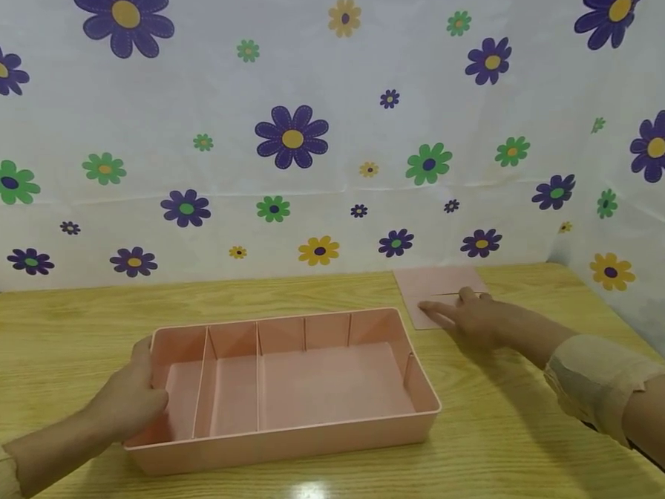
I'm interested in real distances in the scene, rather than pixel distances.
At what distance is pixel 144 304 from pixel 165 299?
33 mm

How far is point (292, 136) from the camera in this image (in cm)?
50.3

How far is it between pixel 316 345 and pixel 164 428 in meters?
0.212

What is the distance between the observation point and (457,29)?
463 mm

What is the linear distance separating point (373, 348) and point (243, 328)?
0.598ft

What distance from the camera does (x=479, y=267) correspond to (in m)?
0.683

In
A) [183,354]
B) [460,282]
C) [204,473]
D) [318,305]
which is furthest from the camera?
[460,282]

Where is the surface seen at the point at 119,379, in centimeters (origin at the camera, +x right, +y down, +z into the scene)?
(-21.4, 14.5, 37.4)

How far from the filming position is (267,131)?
1.631 ft

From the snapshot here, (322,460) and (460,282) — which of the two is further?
(460,282)

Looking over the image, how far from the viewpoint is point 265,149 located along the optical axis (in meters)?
0.511

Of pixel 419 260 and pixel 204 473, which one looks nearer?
pixel 204 473

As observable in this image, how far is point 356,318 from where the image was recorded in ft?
1.652

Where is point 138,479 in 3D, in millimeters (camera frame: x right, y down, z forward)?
(-199, 262, 384)

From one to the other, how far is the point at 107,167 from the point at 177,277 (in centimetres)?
21.9

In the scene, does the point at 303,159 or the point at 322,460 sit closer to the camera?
the point at 322,460

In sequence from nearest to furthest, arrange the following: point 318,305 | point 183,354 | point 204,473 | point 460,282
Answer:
point 204,473 → point 183,354 → point 318,305 → point 460,282

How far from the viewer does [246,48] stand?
1.421 feet

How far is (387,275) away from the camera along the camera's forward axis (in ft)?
2.215

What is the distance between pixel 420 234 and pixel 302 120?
0.292 meters

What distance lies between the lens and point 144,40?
1.356 feet

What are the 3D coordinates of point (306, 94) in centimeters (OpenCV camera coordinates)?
(-3.3, -21.7, 47.4)

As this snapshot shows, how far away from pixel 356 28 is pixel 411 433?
0.522 meters
